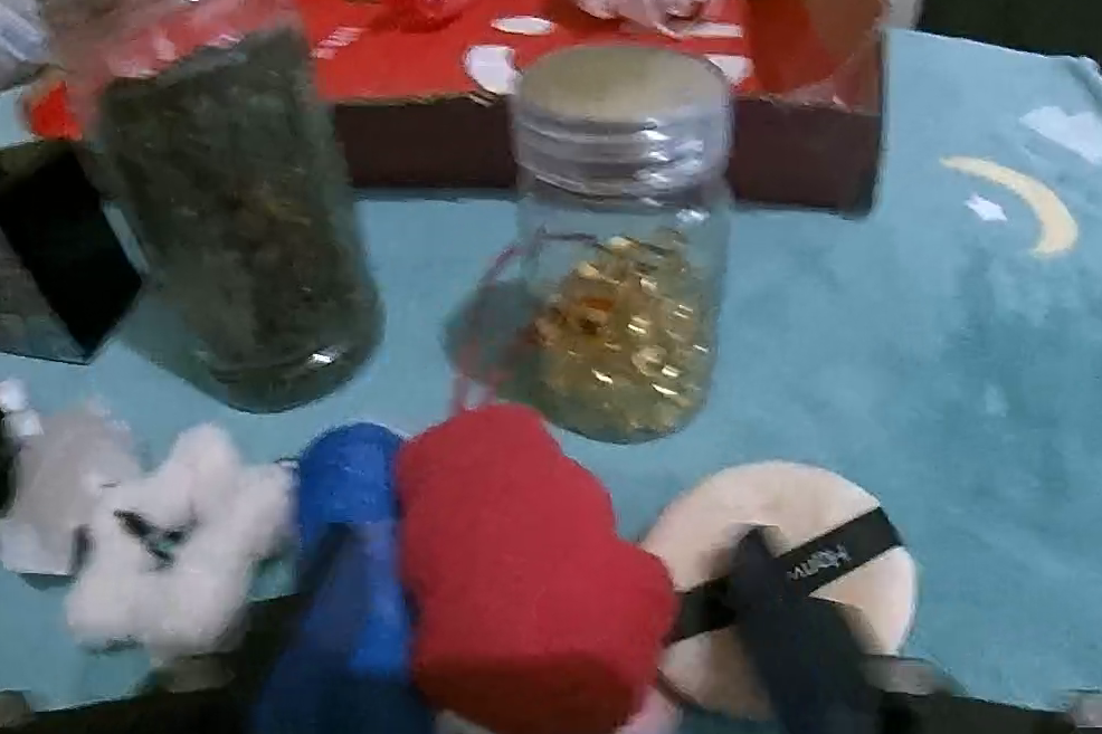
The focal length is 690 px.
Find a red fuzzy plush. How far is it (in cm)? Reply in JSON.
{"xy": [547, 618], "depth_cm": 9.9}
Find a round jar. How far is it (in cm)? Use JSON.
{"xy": [620, 134], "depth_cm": 10.8}
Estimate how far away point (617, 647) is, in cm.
9.6
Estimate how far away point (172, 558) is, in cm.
12.5
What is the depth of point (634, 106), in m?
0.109
